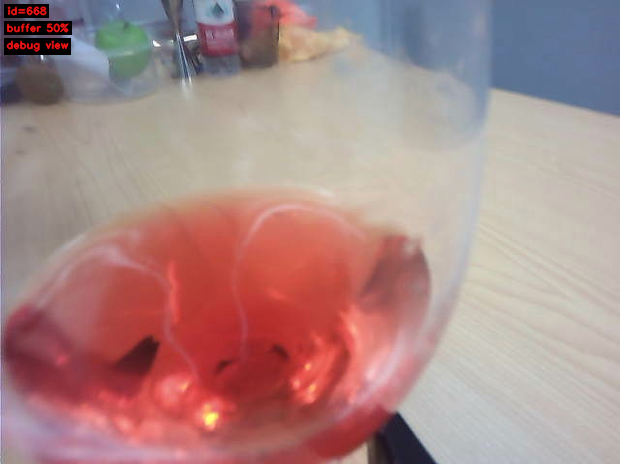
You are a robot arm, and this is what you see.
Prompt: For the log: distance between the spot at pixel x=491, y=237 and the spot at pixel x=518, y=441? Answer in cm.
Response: The 3D distance between the spot at pixel x=491, y=237 and the spot at pixel x=518, y=441 comes to 17.6 centimetres.

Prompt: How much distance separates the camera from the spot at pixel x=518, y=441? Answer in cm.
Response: The depth of the spot at pixel x=518, y=441 is 19.8 centimetres.

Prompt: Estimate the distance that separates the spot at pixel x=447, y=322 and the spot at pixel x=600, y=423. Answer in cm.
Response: The spot at pixel x=447, y=322 and the spot at pixel x=600, y=423 sit about 8.8 centimetres from each other.

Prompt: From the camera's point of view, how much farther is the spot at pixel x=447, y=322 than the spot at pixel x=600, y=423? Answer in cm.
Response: From the viewpoint, the spot at pixel x=447, y=322 is farther than the spot at pixel x=600, y=423 by approximately 5.9 centimetres.

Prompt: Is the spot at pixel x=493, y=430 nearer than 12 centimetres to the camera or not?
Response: nope

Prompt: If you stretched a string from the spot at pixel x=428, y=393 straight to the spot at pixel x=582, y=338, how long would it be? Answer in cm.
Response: The spot at pixel x=582, y=338 lies at a distance from the spot at pixel x=428, y=393 of about 10.2 centimetres.

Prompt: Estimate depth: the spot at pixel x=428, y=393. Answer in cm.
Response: From the lens, the spot at pixel x=428, y=393 is about 22.0 centimetres away.

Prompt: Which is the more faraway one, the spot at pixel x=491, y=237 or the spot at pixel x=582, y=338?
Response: As for the spot at pixel x=491, y=237 and the spot at pixel x=582, y=338, the farther away is the spot at pixel x=491, y=237.

